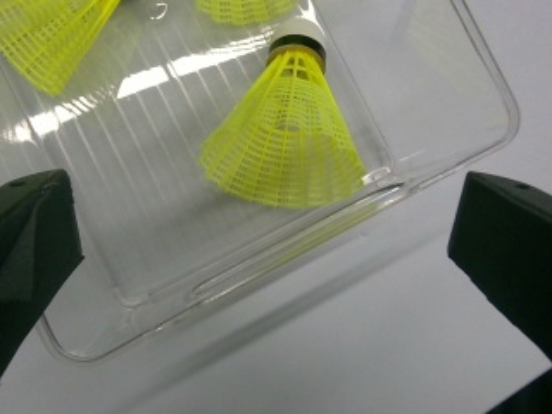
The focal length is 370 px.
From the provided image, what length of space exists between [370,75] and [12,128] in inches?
6.90

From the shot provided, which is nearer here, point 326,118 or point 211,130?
point 326,118

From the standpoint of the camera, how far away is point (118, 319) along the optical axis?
16.2cm

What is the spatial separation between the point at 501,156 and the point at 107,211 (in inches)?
8.17

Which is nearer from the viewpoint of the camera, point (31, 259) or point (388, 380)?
point (31, 259)

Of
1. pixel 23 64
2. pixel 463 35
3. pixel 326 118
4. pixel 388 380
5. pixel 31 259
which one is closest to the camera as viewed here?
pixel 31 259

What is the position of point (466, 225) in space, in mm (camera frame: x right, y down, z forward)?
(43, 4, 89)

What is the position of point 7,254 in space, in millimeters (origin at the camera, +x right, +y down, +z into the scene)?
(-46, 8, 60)

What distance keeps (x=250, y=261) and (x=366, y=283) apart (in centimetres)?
6.0

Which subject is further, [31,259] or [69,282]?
[69,282]

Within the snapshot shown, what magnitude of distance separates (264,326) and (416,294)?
0.263 ft

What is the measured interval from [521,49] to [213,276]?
0.214 m

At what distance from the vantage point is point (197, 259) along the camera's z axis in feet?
0.566

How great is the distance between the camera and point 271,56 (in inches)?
6.46

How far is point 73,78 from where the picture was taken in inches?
6.51

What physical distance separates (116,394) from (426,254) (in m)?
0.164

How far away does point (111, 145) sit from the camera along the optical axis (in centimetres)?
16.7

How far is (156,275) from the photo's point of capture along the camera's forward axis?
0.167m

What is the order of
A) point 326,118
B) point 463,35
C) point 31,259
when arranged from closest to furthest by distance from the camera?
point 31,259 → point 326,118 → point 463,35

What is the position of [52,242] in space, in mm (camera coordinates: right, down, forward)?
(-46, 7, 73)

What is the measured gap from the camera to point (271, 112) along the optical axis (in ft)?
0.430

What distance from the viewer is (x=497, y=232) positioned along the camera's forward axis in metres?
0.081

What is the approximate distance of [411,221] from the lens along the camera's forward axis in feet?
0.651
